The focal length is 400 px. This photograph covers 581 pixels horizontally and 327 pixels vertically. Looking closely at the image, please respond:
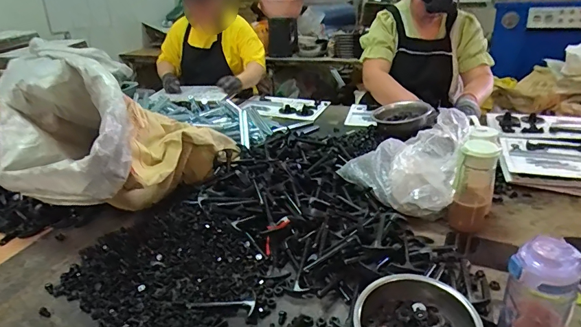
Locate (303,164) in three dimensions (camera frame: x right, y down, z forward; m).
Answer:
(0.035, 0.003, 1.077)

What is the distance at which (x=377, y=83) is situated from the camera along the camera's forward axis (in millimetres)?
1633

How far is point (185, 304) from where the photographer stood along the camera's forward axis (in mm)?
693

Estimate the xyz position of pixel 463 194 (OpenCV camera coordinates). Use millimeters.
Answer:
(371, 65, 847)

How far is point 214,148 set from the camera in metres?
1.07

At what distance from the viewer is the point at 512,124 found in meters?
1.33

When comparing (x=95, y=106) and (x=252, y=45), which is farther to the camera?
(x=252, y=45)

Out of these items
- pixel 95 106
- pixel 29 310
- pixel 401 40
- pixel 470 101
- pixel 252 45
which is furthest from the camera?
pixel 252 45

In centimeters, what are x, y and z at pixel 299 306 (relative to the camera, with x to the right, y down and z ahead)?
(1.6, 25.3, 69.9)

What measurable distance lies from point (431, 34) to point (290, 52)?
1.35m

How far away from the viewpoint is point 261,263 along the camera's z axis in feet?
2.56

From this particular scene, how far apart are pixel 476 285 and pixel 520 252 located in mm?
246

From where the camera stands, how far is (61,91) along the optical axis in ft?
2.78

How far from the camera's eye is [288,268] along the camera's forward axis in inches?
30.73

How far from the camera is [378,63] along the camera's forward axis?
5.275 ft

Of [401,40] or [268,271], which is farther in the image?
[401,40]

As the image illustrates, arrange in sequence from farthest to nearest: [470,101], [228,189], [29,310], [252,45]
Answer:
[252,45]
[470,101]
[228,189]
[29,310]

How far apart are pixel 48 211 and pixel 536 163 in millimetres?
1214

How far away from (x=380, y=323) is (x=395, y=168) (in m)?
0.35

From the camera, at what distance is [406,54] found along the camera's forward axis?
1.61m

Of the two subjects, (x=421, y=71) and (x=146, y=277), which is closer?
(x=146, y=277)

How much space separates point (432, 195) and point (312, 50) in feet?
7.03

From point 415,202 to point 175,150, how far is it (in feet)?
1.91
